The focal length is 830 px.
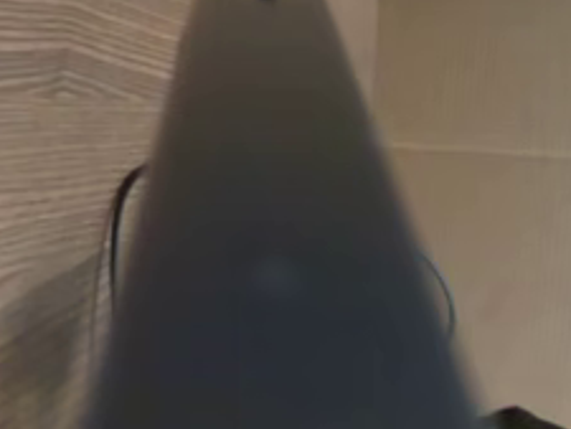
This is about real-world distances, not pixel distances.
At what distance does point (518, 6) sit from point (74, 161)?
0.685 m

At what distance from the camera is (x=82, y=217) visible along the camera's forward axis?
0.414m

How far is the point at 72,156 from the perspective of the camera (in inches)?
15.83

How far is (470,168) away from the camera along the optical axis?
3.224ft

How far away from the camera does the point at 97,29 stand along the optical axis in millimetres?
416

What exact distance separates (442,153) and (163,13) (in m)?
0.567

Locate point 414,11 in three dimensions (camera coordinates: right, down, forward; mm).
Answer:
(145, -234, 990)

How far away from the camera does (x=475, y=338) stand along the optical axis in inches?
39.25

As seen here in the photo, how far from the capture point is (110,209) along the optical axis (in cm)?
44.1

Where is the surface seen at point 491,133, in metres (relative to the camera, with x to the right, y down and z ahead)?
(0.228, -0.091, 0.973)

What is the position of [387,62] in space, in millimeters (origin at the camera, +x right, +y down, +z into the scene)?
(115, -179, 1003)

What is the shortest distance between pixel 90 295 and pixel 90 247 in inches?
1.02

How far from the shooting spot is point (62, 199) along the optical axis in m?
0.395

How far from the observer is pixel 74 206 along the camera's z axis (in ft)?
1.338

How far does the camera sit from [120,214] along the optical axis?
1.476 feet

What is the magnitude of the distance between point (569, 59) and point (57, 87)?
70.0 cm
